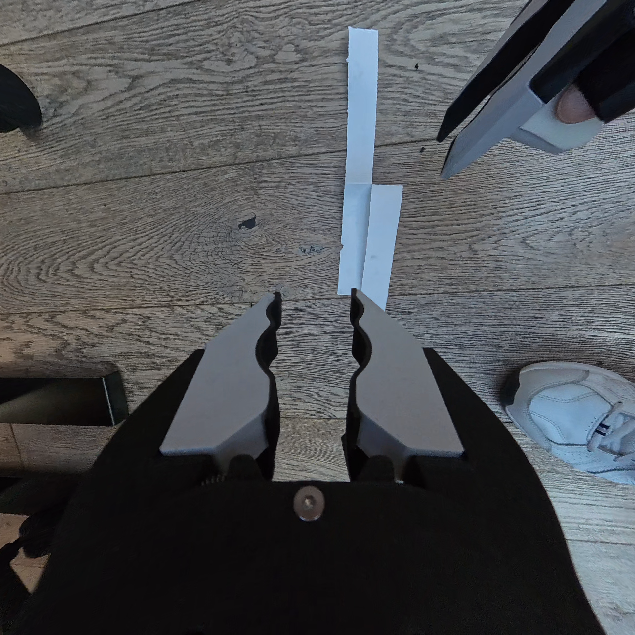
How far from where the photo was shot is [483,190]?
11.34 inches

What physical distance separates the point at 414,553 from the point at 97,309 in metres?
0.476

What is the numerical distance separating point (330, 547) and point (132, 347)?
437 mm

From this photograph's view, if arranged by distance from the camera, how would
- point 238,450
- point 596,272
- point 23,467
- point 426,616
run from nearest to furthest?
point 426,616
point 238,450
point 596,272
point 23,467

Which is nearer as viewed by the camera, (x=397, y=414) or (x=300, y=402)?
(x=397, y=414)

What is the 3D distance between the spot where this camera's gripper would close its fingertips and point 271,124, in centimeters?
26.0

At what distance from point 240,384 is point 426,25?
1.265 feet

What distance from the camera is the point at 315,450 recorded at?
1.244 ft

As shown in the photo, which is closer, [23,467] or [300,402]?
[300,402]

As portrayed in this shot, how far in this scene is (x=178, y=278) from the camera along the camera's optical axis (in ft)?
1.168

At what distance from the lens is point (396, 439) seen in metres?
0.065

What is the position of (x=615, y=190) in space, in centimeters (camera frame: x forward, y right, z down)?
(27.1, 30.4, -12.9)

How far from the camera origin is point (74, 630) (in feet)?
0.121

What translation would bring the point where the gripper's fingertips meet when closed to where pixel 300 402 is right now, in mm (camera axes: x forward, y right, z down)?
(215, -23, 131)

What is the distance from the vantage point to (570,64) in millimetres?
120

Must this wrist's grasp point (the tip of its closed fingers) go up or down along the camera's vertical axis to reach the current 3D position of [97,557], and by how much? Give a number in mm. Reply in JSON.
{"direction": "down", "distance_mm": 56}

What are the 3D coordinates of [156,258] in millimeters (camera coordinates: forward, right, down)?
(354, -214, -79)

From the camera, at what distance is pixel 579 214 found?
0.919 feet

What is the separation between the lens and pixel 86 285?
0.376 meters

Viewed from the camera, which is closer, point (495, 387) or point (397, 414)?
point (397, 414)

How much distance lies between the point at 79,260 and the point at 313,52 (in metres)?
0.393

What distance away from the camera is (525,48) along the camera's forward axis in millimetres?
164

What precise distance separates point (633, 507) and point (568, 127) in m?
0.464

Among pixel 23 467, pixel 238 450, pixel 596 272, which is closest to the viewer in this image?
pixel 238 450

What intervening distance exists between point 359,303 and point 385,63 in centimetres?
30.7

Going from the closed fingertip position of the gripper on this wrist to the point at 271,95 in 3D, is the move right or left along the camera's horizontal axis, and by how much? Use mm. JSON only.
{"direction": "left", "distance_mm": 51}

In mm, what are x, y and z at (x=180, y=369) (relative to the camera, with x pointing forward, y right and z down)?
(86, -44, 17)
